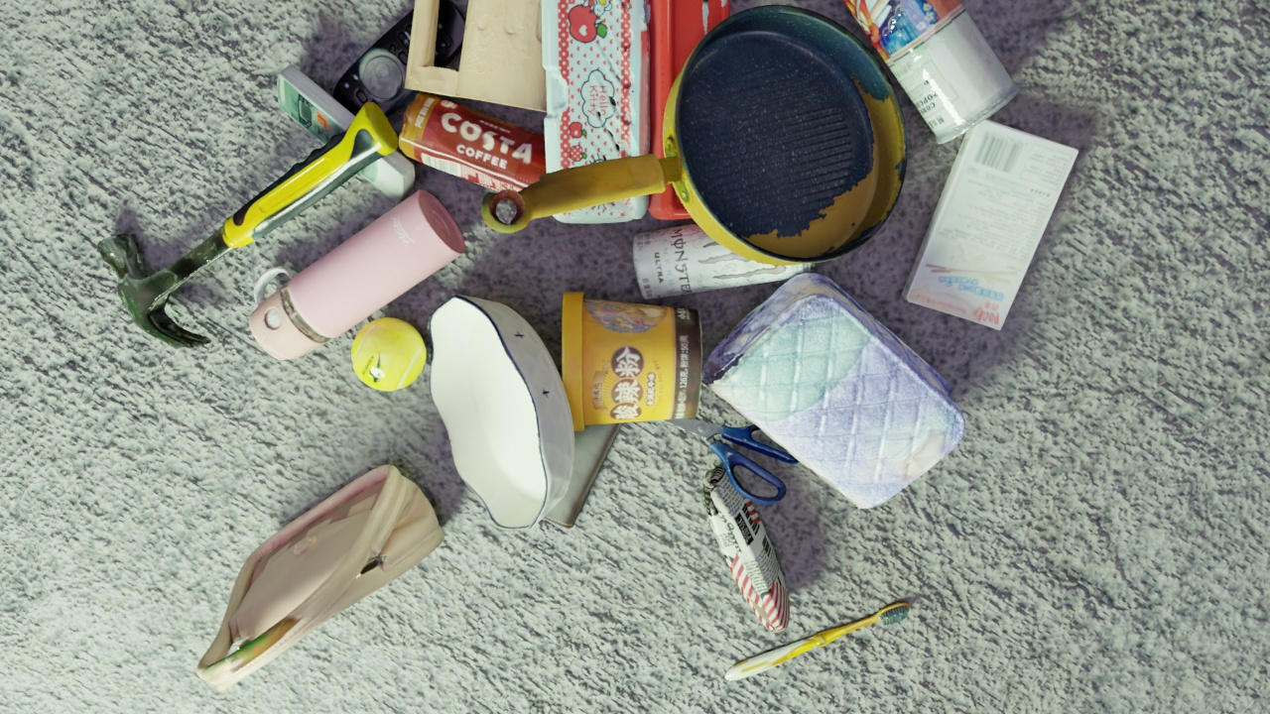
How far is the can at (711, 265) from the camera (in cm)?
76.3
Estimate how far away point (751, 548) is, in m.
0.803
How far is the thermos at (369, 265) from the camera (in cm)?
80.4
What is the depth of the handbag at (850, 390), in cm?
76.4
